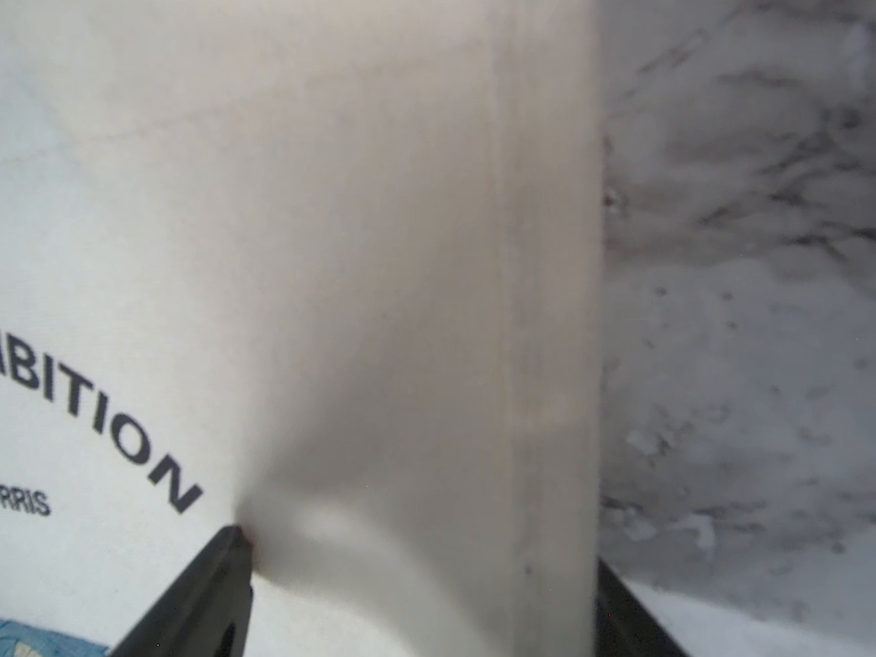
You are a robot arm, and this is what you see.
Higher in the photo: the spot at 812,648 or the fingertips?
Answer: the fingertips
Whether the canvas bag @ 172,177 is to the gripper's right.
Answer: no
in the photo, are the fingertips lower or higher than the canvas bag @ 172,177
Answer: lower
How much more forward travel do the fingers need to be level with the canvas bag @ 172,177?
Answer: approximately 0.014 m
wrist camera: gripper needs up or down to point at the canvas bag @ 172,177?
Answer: up
